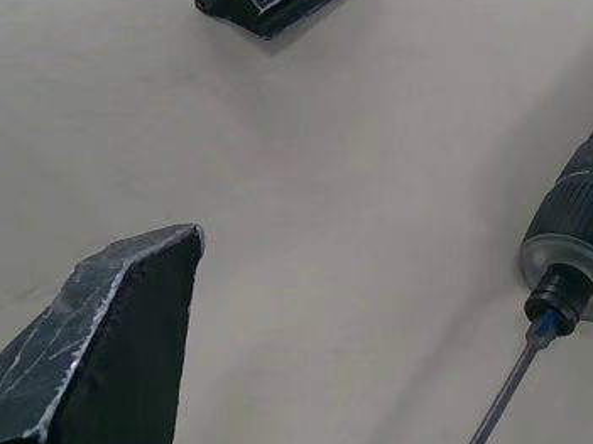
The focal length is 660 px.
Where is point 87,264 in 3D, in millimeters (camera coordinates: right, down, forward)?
(-24, 5, 82)

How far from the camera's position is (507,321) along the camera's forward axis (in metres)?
0.191

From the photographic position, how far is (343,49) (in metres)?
0.218

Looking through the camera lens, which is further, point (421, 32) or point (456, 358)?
point (421, 32)

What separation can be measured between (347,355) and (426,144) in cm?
7.5

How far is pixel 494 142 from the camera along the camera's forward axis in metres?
0.219

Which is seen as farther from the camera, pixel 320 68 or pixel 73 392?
pixel 320 68

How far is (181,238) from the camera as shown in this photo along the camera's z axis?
9.6 centimetres

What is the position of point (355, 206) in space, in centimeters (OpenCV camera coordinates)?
(1.8, -0.5, 19.5)

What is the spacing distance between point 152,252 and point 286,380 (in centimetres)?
9.4

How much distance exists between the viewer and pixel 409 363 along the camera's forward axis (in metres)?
0.180

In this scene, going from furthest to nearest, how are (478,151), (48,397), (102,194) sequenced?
(478,151)
(102,194)
(48,397)

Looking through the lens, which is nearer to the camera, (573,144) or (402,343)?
(402,343)

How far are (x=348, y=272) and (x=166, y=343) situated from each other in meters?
0.101

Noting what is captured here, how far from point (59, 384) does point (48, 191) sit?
0.119 metres

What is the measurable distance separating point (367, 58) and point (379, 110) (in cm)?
2.0

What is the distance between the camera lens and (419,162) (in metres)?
0.207

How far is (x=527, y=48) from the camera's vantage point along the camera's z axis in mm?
242

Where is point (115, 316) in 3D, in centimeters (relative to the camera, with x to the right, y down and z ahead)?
(-1.8, 1.0, 7.2)

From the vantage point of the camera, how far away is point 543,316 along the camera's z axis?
181 millimetres

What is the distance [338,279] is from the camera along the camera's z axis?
18.5cm

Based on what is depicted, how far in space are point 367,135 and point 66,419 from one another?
156 mm

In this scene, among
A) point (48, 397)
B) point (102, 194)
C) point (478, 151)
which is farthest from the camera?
point (478, 151)
